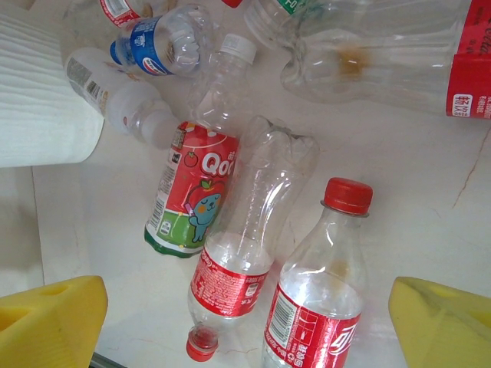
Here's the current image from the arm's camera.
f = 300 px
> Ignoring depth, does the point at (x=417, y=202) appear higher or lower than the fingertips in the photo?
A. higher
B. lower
A
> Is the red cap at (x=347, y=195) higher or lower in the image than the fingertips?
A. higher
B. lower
A
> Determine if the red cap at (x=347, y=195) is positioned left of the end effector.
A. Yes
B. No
B
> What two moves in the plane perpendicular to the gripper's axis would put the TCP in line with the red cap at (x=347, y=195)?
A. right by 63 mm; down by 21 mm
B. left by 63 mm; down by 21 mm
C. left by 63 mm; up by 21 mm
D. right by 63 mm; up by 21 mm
A
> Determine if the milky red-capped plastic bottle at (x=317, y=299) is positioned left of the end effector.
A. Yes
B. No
B
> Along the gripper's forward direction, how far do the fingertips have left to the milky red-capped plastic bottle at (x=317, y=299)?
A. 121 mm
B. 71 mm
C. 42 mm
B
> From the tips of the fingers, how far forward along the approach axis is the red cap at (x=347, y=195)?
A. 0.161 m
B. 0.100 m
B
